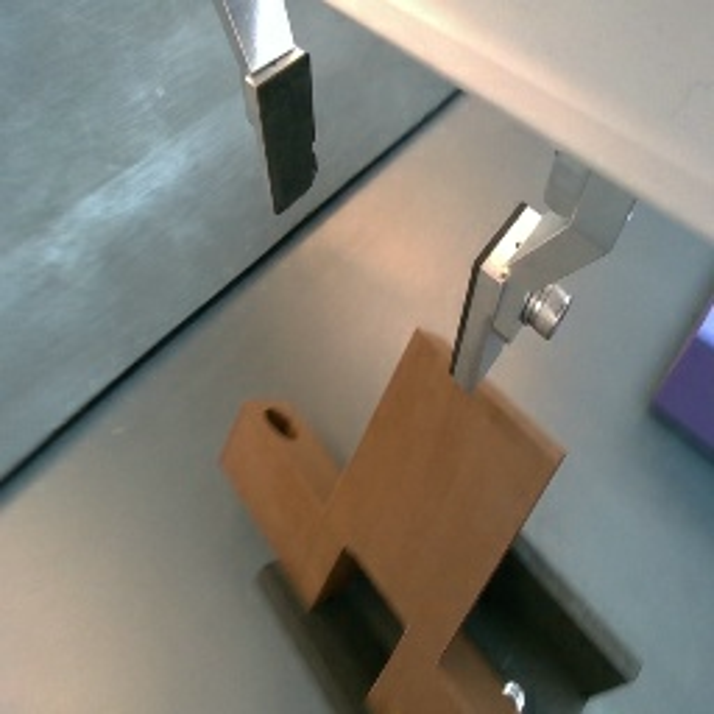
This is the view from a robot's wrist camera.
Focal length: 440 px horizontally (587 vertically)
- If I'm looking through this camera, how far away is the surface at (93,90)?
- 27.1 centimetres
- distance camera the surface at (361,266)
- 31.1 centimetres
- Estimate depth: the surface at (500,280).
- 10.6 centimetres
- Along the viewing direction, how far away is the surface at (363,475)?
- 17.4 centimetres
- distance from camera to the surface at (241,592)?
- 21.7 centimetres
